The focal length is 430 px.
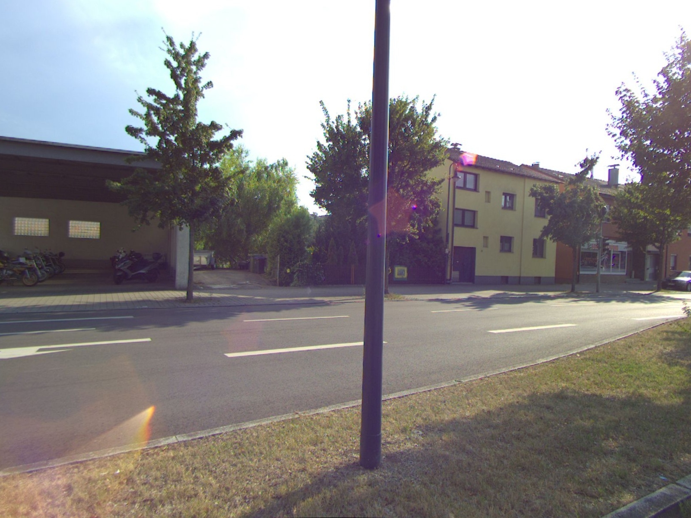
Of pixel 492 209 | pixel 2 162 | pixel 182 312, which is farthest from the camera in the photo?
pixel 492 209

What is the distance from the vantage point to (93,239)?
1269 inches

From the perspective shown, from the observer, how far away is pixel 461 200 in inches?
1027

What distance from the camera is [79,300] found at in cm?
1253

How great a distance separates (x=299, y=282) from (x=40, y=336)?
13225 millimetres

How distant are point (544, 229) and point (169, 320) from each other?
22.2 meters

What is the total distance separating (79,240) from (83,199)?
9.83 ft

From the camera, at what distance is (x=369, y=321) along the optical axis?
10259mm

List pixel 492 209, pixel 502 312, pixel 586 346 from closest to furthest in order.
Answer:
pixel 586 346
pixel 502 312
pixel 492 209

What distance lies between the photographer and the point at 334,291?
18.0 metres

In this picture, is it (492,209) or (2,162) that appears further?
(492,209)

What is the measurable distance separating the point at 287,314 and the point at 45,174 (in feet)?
59.0

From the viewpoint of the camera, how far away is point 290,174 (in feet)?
97.9

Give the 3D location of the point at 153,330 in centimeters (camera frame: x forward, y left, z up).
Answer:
(826, 375, -134)

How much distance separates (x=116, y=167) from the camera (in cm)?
1960

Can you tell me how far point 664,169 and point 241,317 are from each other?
864 cm

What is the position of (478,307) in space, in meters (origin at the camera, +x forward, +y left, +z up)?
(14.00, -4.37, -1.52)

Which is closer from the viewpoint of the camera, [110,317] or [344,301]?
[110,317]

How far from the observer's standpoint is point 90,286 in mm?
15998

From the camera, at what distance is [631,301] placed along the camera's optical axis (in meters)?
17.2

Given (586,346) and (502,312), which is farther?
(502,312)

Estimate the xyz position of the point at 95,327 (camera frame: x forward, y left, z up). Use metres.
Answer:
(8.42, 4.99, -1.32)

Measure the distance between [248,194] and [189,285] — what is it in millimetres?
10936
